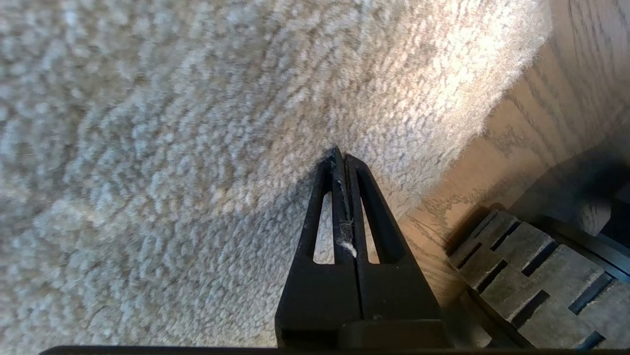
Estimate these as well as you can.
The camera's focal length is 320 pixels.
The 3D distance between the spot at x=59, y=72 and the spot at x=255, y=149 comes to 54 mm.
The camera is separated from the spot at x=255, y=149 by 108 mm.
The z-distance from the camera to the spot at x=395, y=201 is 181 mm.
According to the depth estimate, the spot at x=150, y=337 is 138 mm from the camera.
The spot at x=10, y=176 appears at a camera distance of 76 mm.
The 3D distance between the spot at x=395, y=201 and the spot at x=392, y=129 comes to 51 mm.
